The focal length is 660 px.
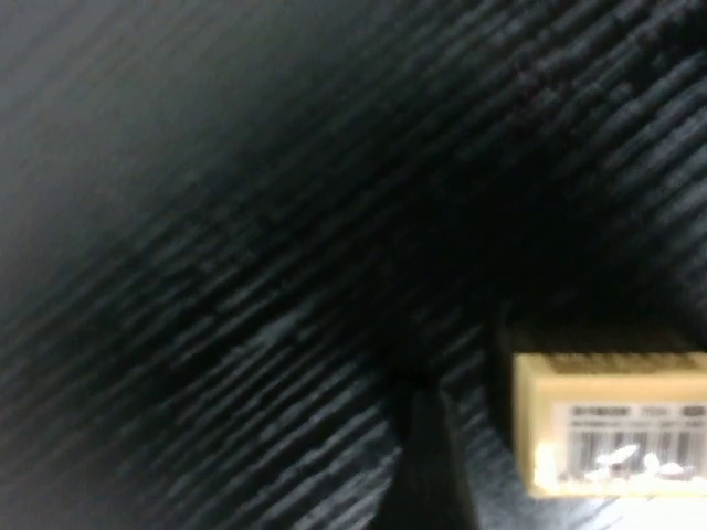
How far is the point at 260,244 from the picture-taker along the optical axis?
0.412 feet

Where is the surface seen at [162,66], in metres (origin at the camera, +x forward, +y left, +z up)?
(0.121, 0.034, 0.038)

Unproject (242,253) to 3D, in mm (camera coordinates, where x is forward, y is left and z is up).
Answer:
(126, 20, 4)

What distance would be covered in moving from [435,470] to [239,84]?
0.076 meters

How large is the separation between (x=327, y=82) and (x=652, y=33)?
0.183ft

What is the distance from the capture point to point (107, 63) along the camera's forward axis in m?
0.122

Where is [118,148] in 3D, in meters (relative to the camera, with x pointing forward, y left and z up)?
(0.125, 0.043, 0.023)

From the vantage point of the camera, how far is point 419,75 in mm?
119

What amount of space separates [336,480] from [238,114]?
74 mm

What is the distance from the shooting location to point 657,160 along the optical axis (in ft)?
0.384

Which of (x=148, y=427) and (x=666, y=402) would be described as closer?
(x=666, y=402)

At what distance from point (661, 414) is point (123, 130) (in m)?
0.106

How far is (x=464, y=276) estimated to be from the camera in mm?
123

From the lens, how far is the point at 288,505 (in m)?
0.135

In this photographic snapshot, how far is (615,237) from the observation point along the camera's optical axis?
0.120 metres

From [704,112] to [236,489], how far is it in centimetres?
11.2

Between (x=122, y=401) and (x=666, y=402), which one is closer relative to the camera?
(x=666, y=402)

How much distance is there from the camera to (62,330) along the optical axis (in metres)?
0.132

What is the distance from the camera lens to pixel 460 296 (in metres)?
0.124

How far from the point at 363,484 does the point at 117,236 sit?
0.068 meters
